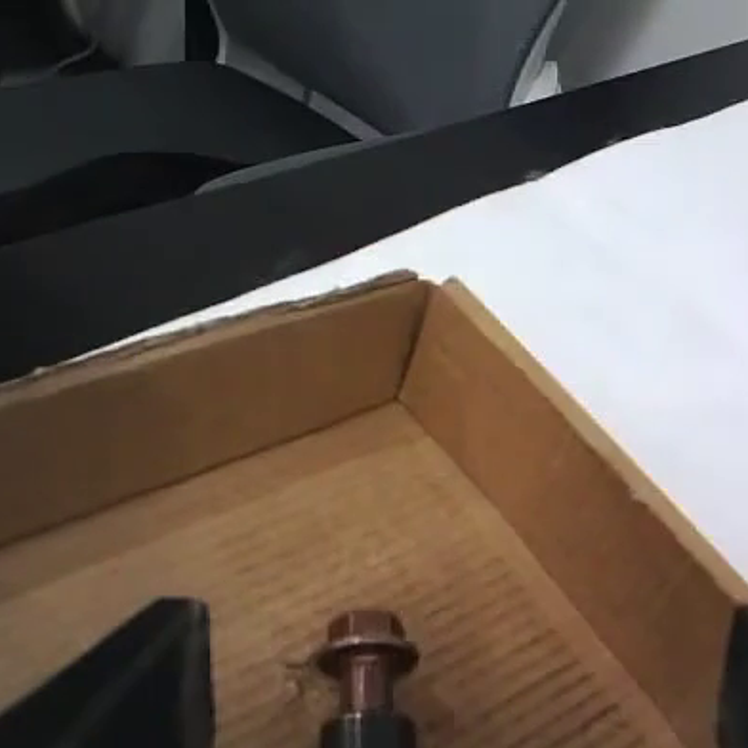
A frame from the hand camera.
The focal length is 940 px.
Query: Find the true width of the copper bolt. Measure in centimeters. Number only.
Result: 1.7
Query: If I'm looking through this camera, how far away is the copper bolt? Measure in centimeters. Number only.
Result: 18.8
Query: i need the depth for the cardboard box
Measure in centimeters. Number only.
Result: 23.2
